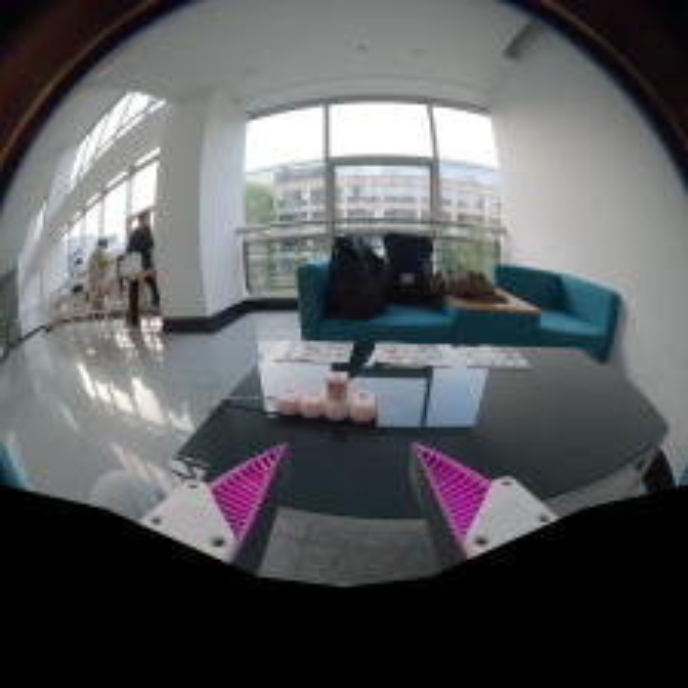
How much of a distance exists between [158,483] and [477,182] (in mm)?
3909

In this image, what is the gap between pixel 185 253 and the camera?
240.6 cm

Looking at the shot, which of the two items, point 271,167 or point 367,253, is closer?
point 367,253

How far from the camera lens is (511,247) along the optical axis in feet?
8.01

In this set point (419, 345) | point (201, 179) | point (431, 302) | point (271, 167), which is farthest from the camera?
point (271, 167)

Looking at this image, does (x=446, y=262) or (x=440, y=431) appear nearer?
(x=440, y=431)

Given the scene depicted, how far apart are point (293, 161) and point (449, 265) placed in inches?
93.46

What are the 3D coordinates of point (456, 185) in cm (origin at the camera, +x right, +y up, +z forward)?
(133.2, 188.2, 260.5)

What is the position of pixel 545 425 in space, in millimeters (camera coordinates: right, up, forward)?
(403, -165, 406)

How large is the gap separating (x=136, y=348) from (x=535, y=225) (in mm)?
4251

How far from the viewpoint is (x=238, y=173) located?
8.946 feet

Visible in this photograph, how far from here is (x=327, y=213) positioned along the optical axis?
3.01m

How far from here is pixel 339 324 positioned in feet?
3.91

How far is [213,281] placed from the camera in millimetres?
2681

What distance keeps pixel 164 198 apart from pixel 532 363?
3.51m

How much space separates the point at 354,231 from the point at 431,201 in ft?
3.35

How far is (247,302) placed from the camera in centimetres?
334.5

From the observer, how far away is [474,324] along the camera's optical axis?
108.7cm

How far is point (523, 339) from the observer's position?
1.07 meters

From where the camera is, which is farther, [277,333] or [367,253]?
[277,333]

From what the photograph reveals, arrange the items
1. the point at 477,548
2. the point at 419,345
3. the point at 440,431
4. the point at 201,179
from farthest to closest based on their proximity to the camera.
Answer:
the point at 201,179, the point at 419,345, the point at 440,431, the point at 477,548

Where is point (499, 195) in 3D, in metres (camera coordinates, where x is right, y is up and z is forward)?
(1.901, 1.825, 2.514)

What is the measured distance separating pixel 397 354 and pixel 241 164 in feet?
11.25
